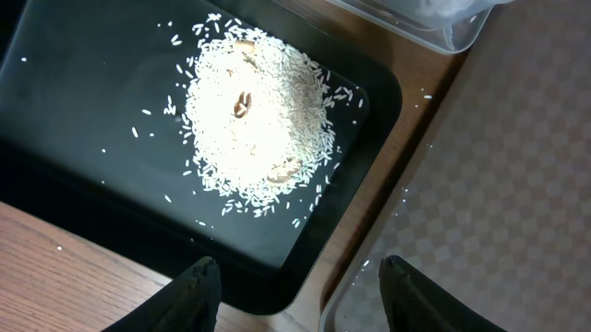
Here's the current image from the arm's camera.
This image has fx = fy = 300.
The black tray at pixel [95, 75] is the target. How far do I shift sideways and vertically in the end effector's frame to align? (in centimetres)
left 14.6 cm / up 3.7 cm
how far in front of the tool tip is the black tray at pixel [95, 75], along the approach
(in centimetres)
about 15.0 cm
